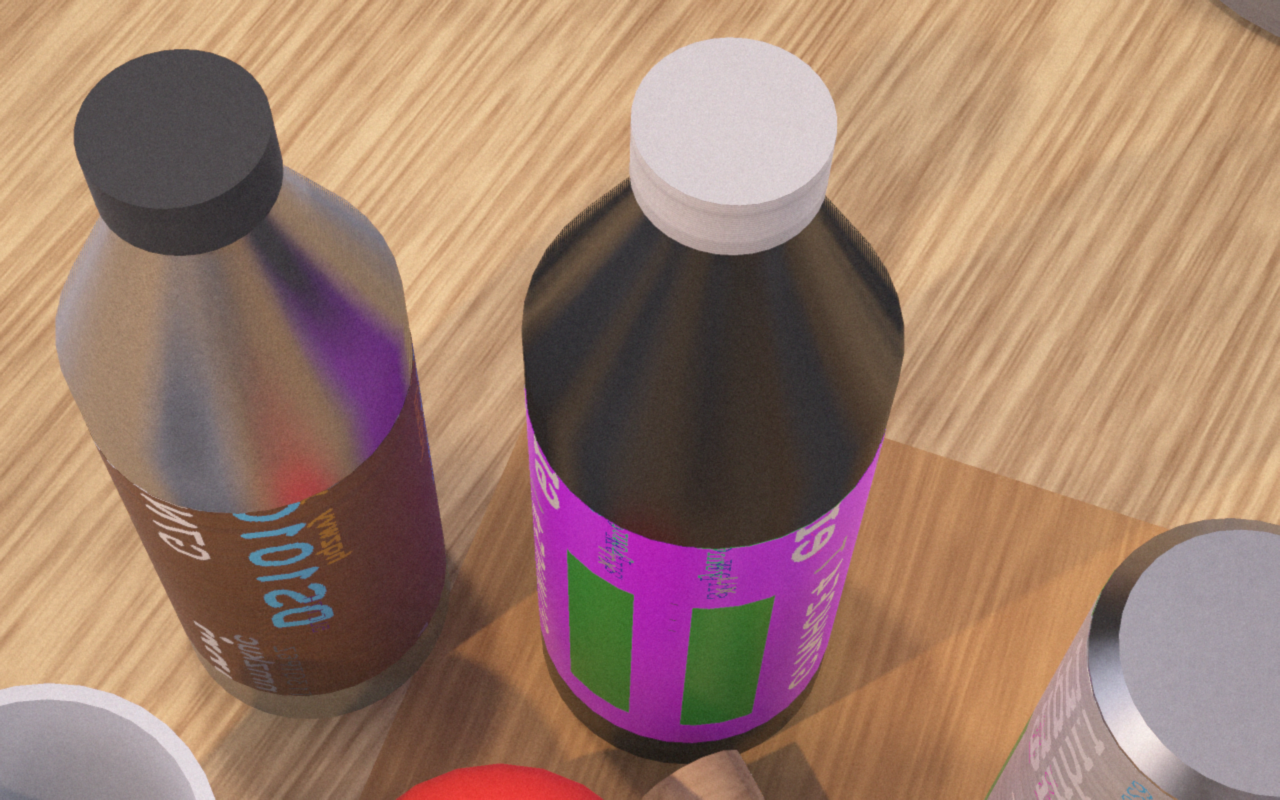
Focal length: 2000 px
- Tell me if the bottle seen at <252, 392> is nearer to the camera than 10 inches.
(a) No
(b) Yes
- (a)
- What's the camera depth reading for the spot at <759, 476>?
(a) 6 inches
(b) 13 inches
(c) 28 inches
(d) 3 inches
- (b)
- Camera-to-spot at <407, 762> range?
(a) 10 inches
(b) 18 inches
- (b)
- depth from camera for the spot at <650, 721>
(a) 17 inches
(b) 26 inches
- (a)
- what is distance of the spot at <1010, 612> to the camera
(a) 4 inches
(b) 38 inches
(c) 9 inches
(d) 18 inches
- (d)
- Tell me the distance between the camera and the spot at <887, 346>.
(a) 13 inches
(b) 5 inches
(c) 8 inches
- (a)
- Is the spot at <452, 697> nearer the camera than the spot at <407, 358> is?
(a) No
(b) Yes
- (a)
